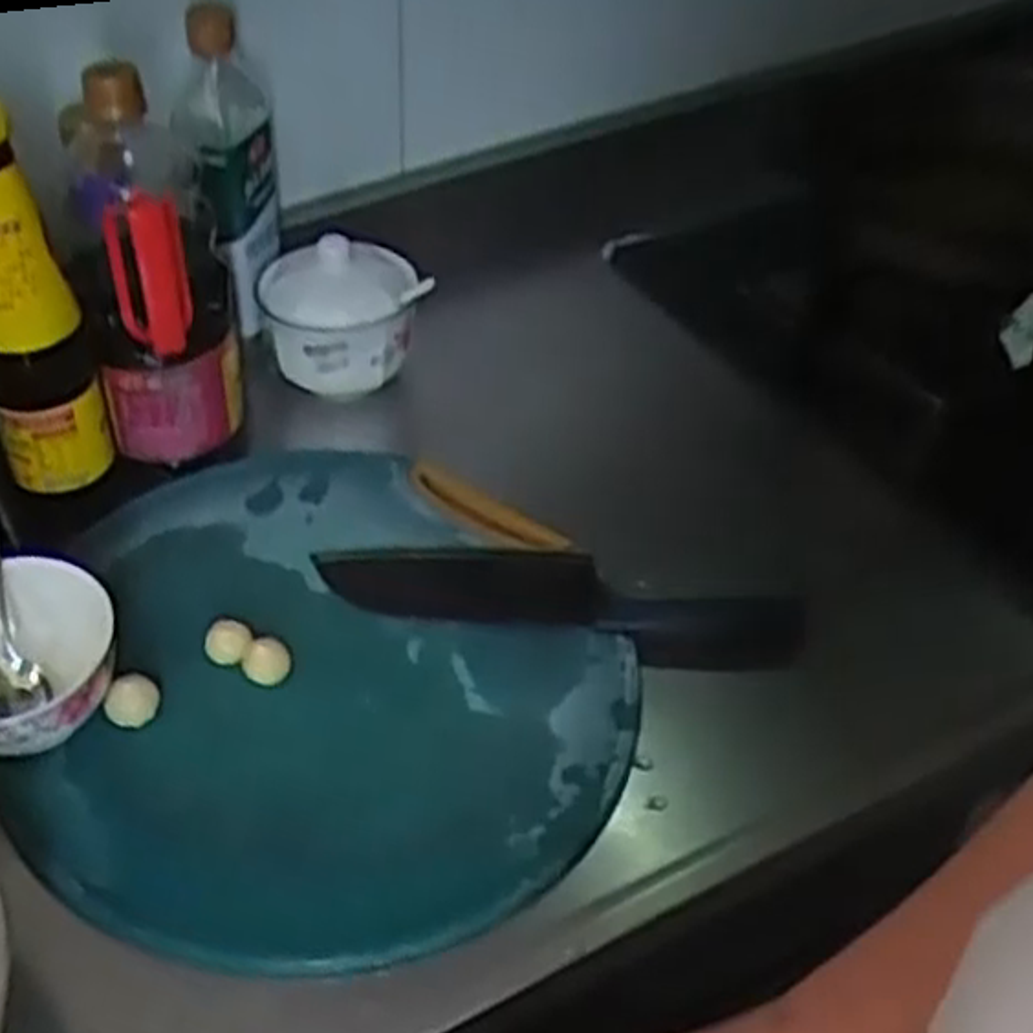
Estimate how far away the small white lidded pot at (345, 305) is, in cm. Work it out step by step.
Edges: (255, 286), (435, 286)
Actual span across the view ≈ 12.3 cm
Span in pixels = 435 − 255 = 180 px
Focal length ≈ 1290 px
Distance from the camera = focal length × actual span ÷ span in pixels = 1290 × 12.3 ÷ 180 = 88.2 cm
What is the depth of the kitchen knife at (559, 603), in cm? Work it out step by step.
Edges: (316, 553), (799, 650)
Actual span across the view ≈ 28.5 cm
Span in pixels = √((799 − 316)² + (650 − 553)²) = 493 px
Distance from the camera = focal length × actual span ÷ span in pixels = 1290 × 28.5 ÷ 493 = 74.6 cm
